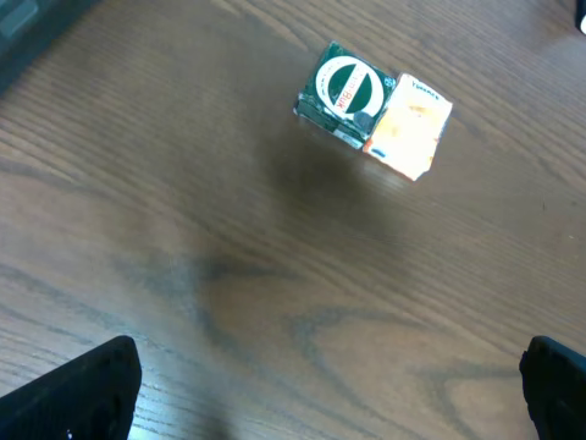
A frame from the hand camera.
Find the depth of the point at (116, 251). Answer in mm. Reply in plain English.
Roughly 266 mm.
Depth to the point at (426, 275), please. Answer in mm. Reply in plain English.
The camera is 310 mm from the point at (426, 275).
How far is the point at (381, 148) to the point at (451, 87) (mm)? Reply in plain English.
approx 121 mm
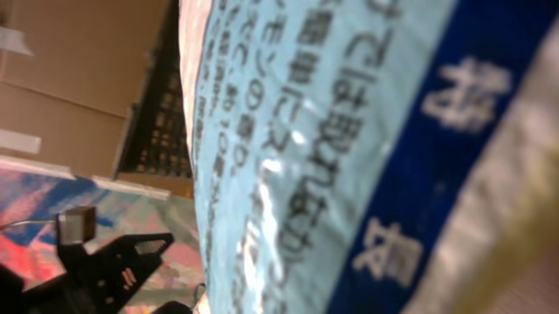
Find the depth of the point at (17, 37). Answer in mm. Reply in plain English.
Roughly 700 mm.
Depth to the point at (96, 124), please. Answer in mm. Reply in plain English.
The camera is 817 mm from the point at (96, 124).
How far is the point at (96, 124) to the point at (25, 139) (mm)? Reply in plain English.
approx 179 mm
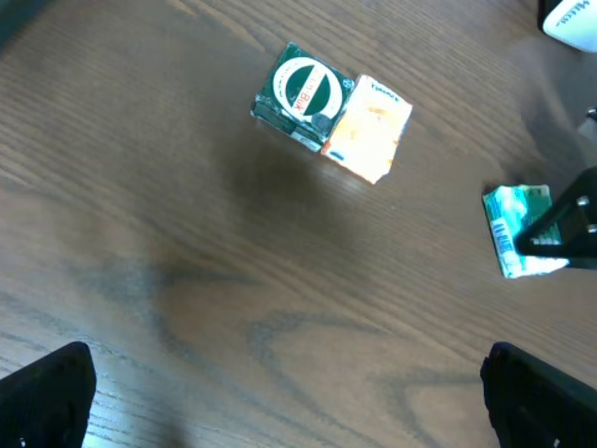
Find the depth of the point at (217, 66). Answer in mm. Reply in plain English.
Roughly 317 mm.
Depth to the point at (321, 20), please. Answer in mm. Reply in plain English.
The camera is 363 mm from the point at (321, 20).
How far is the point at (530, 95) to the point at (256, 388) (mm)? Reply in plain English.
approx 398 mm
